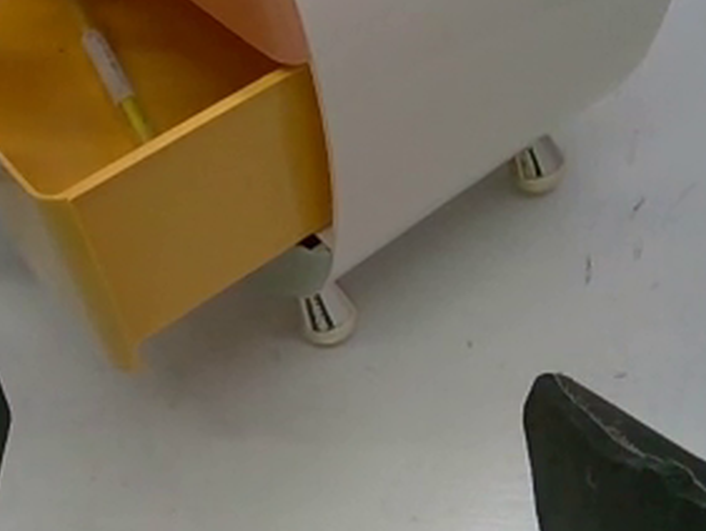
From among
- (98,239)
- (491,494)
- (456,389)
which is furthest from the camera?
(456,389)

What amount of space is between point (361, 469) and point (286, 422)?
3.8cm

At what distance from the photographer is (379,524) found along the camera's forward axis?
1.215 feet

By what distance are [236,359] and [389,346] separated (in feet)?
0.216

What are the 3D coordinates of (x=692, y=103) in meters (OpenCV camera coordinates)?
(0.168, -0.080, 0.495)

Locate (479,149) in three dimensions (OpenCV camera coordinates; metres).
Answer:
(0.045, -0.041, 0.353)

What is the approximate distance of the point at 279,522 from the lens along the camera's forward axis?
374mm

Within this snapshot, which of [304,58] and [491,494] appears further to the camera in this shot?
[491,494]

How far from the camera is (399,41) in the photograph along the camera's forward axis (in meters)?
0.284

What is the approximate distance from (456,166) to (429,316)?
97 millimetres

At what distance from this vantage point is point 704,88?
0.502 m

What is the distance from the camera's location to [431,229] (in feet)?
1.504

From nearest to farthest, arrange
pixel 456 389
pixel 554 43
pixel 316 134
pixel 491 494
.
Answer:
pixel 316 134 < pixel 554 43 < pixel 491 494 < pixel 456 389

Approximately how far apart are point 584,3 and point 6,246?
294mm

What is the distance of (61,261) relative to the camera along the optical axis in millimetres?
271

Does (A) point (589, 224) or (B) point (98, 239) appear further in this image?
(A) point (589, 224)

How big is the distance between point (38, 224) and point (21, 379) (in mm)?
181

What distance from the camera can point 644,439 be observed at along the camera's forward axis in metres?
0.117

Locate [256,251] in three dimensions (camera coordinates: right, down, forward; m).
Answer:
(-0.031, -0.004, 0.311)

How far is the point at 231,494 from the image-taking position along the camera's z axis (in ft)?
1.255

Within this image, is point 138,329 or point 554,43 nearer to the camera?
point 138,329

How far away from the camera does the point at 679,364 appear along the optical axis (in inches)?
15.88

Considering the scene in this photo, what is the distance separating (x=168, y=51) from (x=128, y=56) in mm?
17
